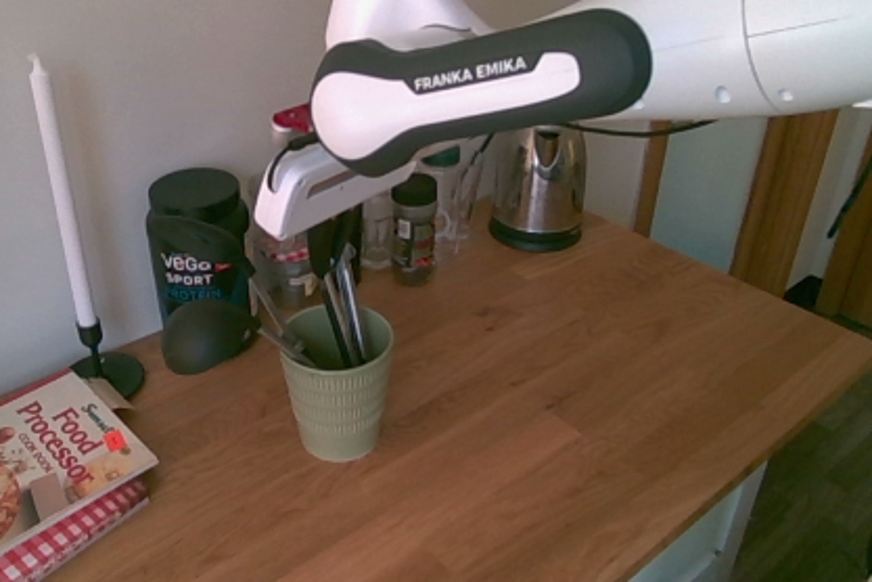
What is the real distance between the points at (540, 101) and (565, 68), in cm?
2.5
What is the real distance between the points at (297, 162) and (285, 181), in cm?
2.0
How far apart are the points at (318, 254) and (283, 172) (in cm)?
15.4
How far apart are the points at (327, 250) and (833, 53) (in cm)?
51.1
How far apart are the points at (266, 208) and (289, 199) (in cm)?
2.8
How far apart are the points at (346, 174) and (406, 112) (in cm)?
22.2
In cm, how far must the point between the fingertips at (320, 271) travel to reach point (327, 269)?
1.9
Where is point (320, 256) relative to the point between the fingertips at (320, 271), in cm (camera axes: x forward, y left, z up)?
-3.1, -0.1, 1.6
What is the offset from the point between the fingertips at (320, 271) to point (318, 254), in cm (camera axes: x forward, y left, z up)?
-3.0, 0.1, 1.8
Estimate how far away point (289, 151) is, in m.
0.712
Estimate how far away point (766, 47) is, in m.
0.436
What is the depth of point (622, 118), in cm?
50.1
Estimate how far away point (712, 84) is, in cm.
46.7
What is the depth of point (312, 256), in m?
0.867
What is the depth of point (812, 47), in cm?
42.2
